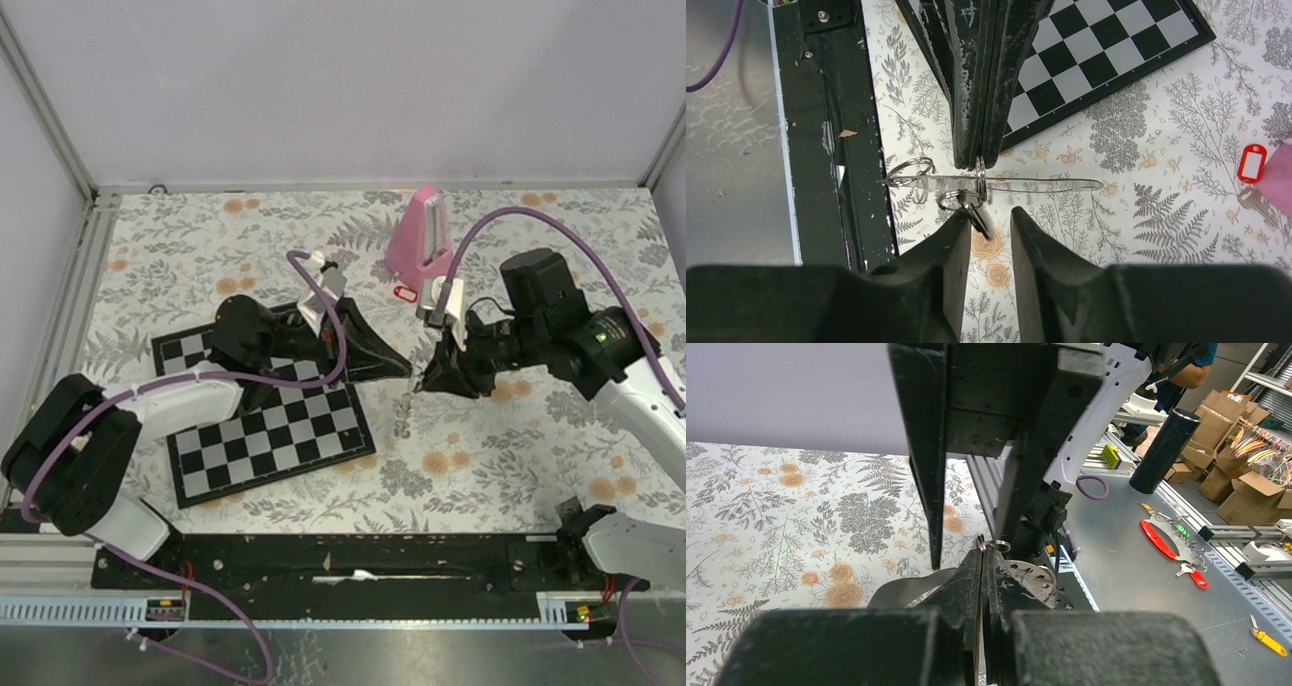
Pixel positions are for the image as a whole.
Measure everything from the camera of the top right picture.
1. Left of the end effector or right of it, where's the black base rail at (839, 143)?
left
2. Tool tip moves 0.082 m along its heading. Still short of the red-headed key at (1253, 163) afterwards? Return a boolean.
True
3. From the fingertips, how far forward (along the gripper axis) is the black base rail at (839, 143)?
0.204 m forward.
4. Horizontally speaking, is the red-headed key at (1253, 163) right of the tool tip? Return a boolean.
True
